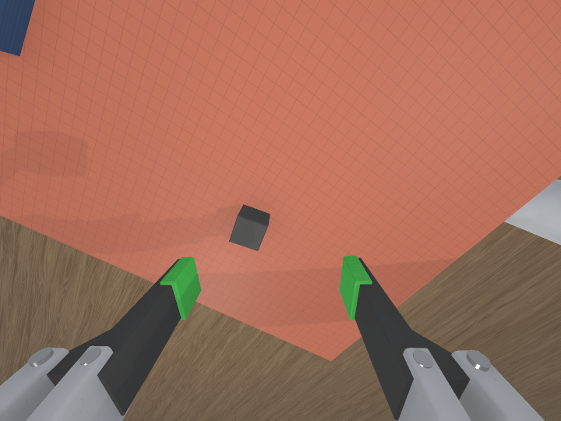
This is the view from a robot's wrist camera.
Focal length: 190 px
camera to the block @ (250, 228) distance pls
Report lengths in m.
0.175m.
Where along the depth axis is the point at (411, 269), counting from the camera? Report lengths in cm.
22.7cm.
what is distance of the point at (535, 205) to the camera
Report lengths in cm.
29.6cm.
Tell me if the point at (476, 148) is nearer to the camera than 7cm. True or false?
False.
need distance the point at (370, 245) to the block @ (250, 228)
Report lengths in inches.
5.4in.
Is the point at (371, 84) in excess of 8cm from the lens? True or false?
True.
